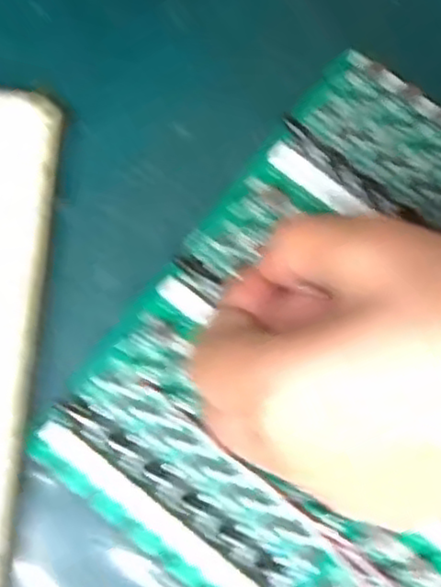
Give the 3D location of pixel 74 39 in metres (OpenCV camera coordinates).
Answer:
(-0.057, -0.099, 0.265)

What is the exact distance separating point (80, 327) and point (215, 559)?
0.091 metres

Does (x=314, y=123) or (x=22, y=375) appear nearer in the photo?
(x=22, y=375)

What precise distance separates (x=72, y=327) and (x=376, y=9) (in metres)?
0.164

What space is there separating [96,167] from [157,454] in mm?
108

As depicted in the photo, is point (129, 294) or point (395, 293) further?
point (129, 294)

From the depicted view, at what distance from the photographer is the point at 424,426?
0.166 metres

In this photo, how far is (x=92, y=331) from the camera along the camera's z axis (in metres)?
0.243

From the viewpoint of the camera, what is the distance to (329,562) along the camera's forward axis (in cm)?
23.7

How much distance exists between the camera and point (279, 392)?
0.561 ft

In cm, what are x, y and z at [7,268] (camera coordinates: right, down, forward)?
(-7.2, -0.9, 23.3)

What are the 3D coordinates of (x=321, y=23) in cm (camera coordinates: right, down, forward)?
(3.8, -10.3, 26.2)

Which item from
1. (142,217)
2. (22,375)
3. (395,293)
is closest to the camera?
(395,293)

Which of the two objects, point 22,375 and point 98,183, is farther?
point 98,183

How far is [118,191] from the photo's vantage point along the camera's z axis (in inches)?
10.19

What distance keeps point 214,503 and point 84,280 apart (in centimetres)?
9.1

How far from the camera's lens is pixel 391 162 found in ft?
0.844

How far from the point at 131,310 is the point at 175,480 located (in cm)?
6.0

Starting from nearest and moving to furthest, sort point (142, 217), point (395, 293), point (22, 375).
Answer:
point (395, 293)
point (22, 375)
point (142, 217)

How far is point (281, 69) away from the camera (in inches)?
10.36

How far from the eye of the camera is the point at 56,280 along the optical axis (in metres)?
0.251

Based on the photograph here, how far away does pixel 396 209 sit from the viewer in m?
0.254
